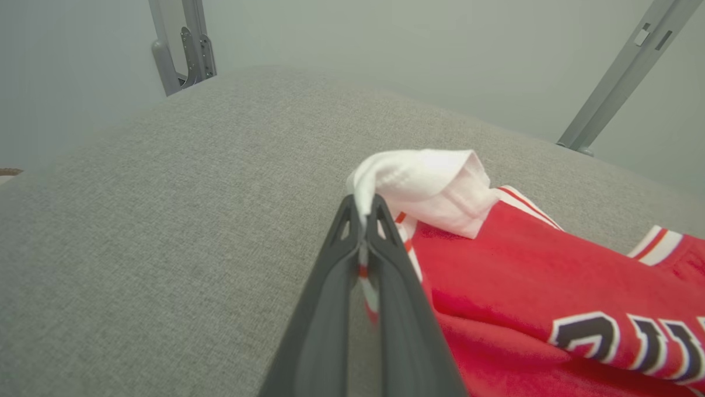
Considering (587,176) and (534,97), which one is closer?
(587,176)

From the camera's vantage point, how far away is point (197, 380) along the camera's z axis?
137 millimetres

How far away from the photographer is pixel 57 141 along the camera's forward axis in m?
0.543

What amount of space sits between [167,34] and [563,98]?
94.5 centimetres

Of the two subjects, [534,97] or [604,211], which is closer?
[604,211]

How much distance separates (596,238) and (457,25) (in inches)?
20.37

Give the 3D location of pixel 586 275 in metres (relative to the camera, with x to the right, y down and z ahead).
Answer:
(0.141, 0.046, 0.168)

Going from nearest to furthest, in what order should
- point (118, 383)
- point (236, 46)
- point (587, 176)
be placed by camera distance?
point (118, 383) → point (587, 176) → point (236, 46)

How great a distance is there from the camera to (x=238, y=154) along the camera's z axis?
0.246 meters

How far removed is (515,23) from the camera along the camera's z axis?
1.738ft

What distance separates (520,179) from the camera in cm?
26.9

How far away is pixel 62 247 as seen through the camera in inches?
6.77

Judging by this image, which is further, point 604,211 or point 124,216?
point 604,211

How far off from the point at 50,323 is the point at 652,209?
482 mm

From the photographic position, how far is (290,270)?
0.178 m

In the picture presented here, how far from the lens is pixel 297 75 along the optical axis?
15.36 inches

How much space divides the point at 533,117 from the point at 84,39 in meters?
0.944

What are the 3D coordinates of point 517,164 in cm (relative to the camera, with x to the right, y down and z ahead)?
(17.0, -3.5, 29.0)

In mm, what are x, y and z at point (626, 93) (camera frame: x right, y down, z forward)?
(551, -210, 539)

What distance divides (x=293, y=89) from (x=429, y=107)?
17.4 cm

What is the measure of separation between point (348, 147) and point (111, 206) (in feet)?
0.616

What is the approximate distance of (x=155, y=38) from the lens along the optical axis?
65.9 centimetres

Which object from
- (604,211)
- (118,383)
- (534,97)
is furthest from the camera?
(534,97)
